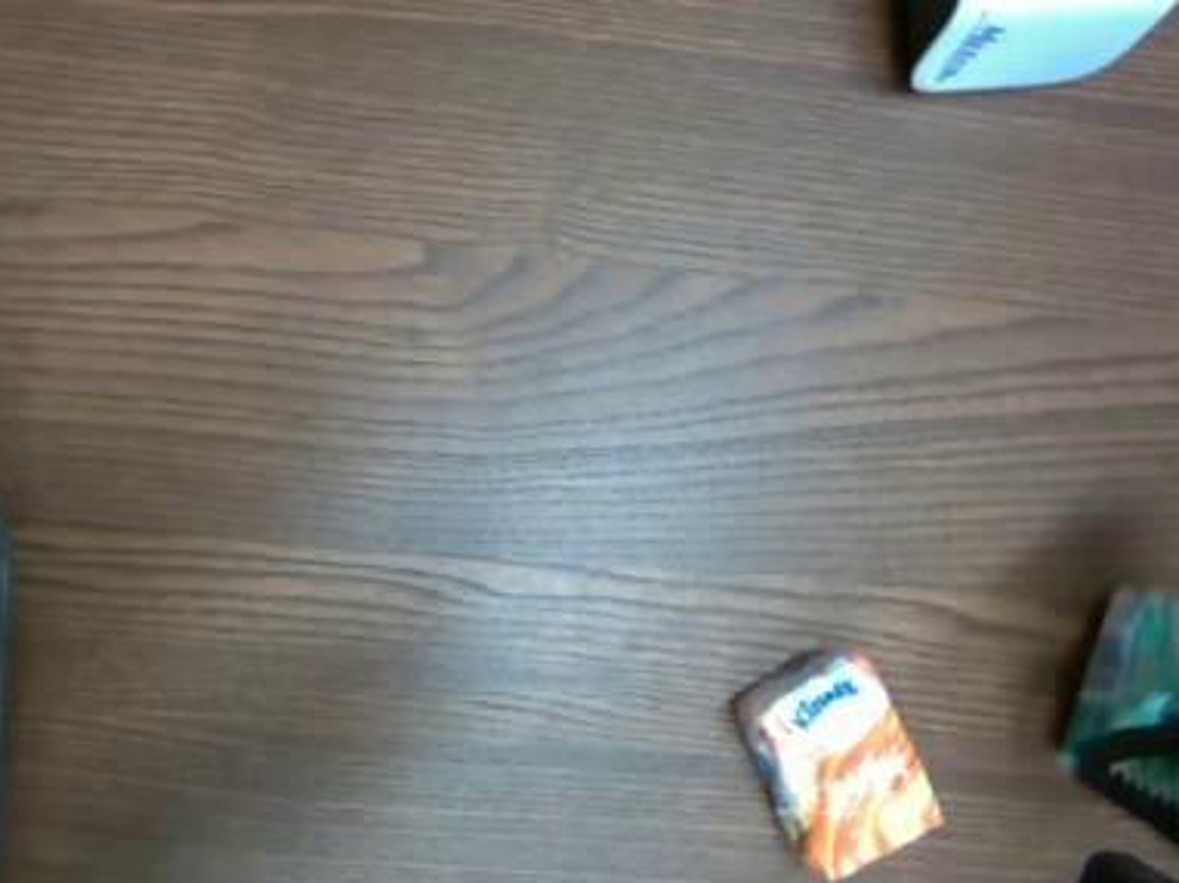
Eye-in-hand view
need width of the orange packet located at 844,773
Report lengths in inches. It measures about 2.2 inches.
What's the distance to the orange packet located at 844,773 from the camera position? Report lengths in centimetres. Somewhere near 37.5 centimetres.
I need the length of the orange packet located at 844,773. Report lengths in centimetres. It comes to about 8.0 centimetres.
